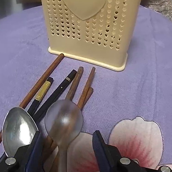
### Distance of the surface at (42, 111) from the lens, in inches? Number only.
5.9

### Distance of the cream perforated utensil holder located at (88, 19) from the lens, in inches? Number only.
6.7

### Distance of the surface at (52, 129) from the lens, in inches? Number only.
4.7

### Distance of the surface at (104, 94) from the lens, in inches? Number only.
7.0

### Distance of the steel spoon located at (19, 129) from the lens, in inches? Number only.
4.1

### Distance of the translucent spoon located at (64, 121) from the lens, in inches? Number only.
4.7

